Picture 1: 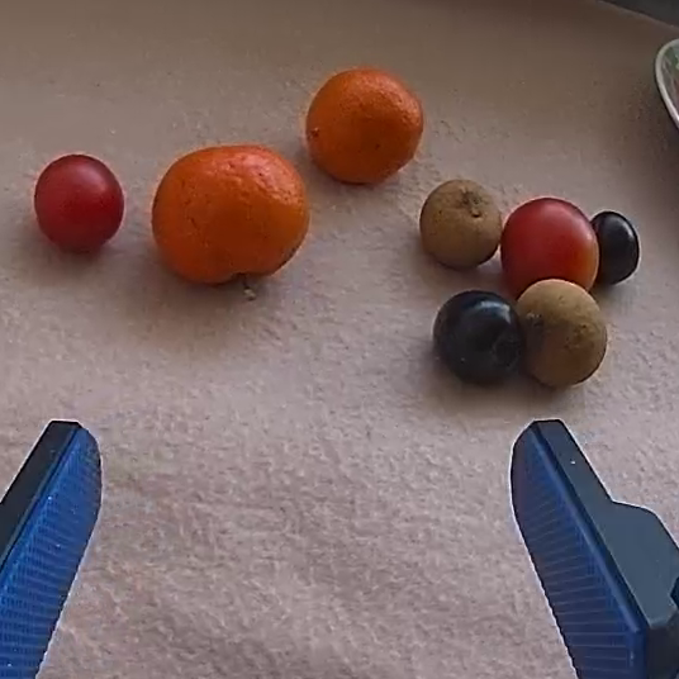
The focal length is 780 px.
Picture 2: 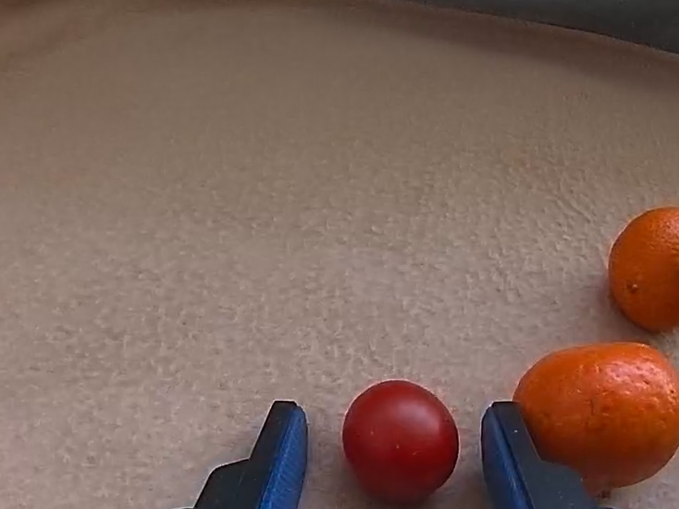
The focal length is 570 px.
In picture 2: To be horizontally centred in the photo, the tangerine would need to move left.
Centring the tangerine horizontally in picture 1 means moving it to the right.
